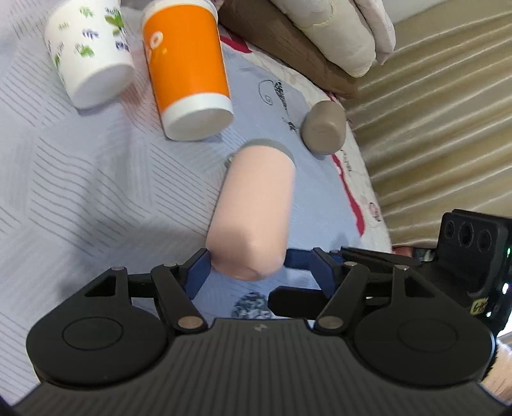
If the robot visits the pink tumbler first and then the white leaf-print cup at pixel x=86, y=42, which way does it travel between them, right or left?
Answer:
left
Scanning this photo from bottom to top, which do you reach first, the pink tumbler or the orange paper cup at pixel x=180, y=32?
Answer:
the pink tumbler
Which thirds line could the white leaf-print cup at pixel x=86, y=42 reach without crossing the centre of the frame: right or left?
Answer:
left
